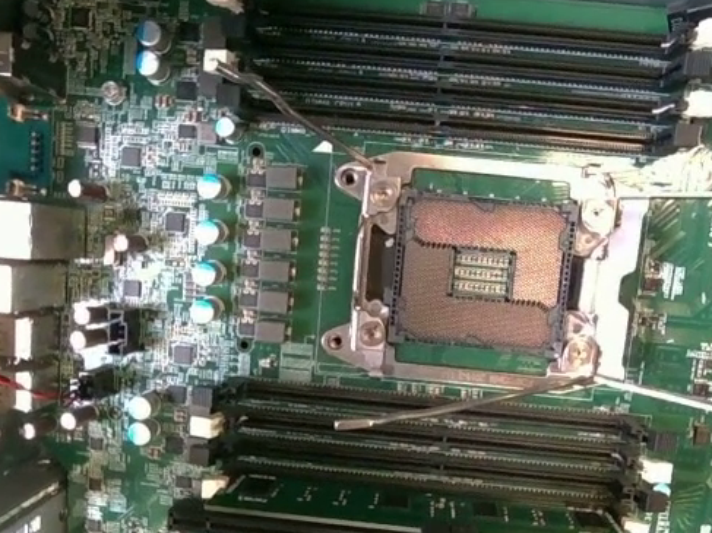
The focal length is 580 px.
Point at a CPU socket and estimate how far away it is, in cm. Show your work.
Location: (462, 276)
Edges: (356, 261), (618, 282)
Apparent size = sqrt((618 - 356)^2 + (282 - 261)^2) = 263 px
Real size ≈ 8.6 cm
Distance = focal length * real size / apparent size = 580 * 8.6 / 263 = 19.0 cm
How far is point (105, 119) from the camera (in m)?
0.20
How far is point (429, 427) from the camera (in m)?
0.20
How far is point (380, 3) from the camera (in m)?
0.19
